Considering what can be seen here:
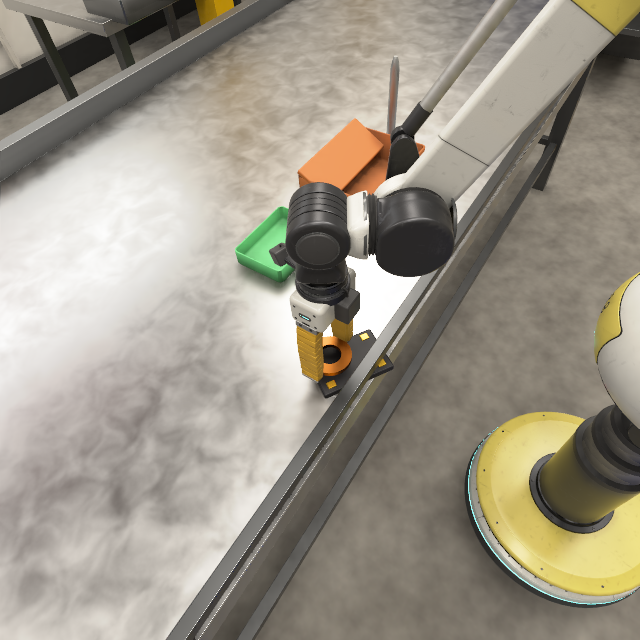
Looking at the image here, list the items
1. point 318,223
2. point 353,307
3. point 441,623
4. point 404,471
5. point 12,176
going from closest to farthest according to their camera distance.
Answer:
point 318,223 < point 353,307 < point 12,176 < point 441,623 < point 404,471

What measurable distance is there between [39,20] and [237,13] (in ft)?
4.479

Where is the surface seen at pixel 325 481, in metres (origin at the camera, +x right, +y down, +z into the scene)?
(0.017, 0.512, 1.488)

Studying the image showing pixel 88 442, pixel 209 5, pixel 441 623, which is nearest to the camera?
pixel 88 442

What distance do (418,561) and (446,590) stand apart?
0.324ft

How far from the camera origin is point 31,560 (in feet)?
1.975

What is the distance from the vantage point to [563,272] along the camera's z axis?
1.954 m

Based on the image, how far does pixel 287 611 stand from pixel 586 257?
69.64 inches

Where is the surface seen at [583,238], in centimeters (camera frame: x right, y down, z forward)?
(115.8, -35.8, 206.5)

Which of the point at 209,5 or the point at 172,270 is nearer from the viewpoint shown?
the point at 172,270

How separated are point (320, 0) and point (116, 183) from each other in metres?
1.112

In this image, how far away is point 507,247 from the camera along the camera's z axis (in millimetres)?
2058

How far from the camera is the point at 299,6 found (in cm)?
164.5

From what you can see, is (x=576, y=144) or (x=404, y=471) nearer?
(x=404, y=471)

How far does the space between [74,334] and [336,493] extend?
0.749 meters

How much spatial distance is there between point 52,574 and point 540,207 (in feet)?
7.474

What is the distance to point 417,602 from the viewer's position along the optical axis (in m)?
1.277

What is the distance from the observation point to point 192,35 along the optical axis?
1404 mm

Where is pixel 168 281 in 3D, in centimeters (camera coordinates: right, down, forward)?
(-28.5, -7.2, 88.4)

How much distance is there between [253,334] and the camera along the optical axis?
2.619ft

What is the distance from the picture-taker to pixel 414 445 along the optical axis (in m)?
1.542

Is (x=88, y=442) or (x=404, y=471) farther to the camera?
(x=404, y=471)

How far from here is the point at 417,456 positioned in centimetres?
152.0
